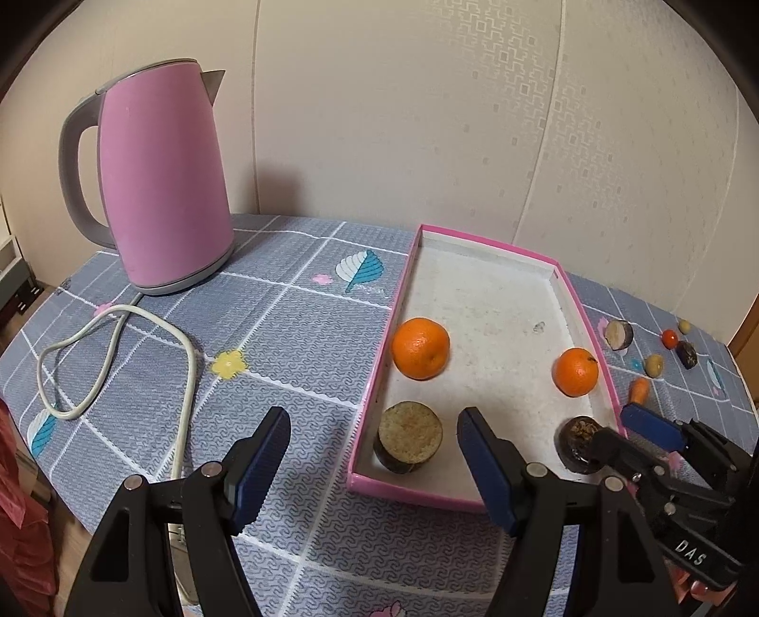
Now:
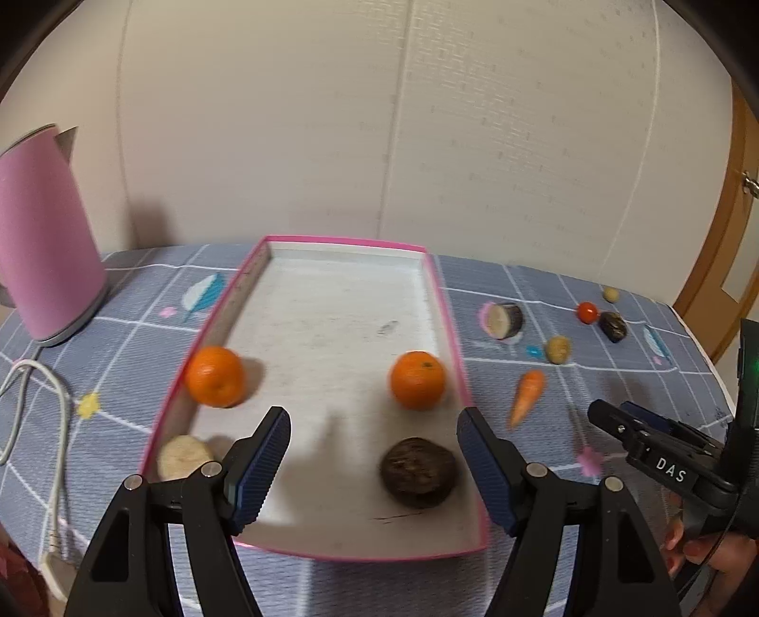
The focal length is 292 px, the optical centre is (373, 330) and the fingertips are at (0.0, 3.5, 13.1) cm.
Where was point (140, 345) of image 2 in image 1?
[294, 307]
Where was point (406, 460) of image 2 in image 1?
[584, 431]
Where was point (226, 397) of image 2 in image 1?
[433, 369]
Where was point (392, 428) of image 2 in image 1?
[557, 409]
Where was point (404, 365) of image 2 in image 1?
[572, 357]
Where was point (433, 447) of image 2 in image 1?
[596, 425]
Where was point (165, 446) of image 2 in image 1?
[386, 413]
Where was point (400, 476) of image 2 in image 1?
[581, 444]
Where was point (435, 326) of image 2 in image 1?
[571, 331]
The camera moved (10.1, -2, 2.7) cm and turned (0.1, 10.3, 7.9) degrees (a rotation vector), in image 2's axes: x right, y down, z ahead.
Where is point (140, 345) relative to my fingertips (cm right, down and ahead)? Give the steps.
In image 1: (294, 307)
Lens distortion: too large to triangulate
Depth by eye ≈ 20.6 cm
Right of the camera ≈ -21.5 cm
Down from the camera ≈ 1.3 cm
Offset = (right, down, depth) - fingertips = (-21.5, 1.3, 20.6) - (0.0, 3.5, 13.1) = (-21.5, -2.2, 7.5) cm
Between the fingers? no
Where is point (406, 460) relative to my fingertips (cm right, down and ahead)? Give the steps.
In image 1: (584, 431)
Lens distortion: too large to triangulate
Depth by eye ≈ 14.6 cm
Right of the camera ≈ 1.7 cm
Down from the camera ≈ 7.0 cm
Offset = (right, down, depth) - fingertips = (1.7, 7.0, 14.6) - (0.0, 3.5, 13.1) = (1.7, 3.5, 1.5) cm
Between the fingers? no
